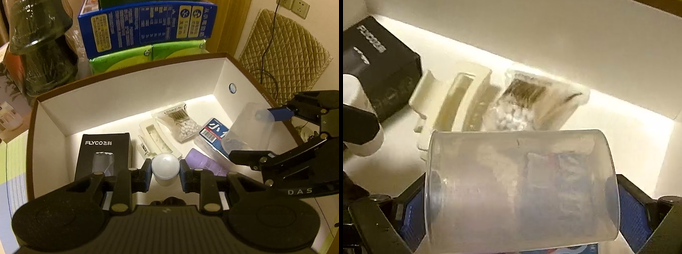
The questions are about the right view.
How wide is the translucent plastic cup at x=520, y=190, so I know how far to open the claw? A rough figure will do. Reply in plain English. -> It's about 4 centimetres across.
What is the maximum extent of the translucent plastic cup at x=520, y=190? A rough figure will do. Reply in plain English. -> Around 6 centimetres long.
From this vantage point, how far off is the translucent plastic cup at x=520, y=190? A rough figure will do. Reply in plain English. -> About 12 centimetres.
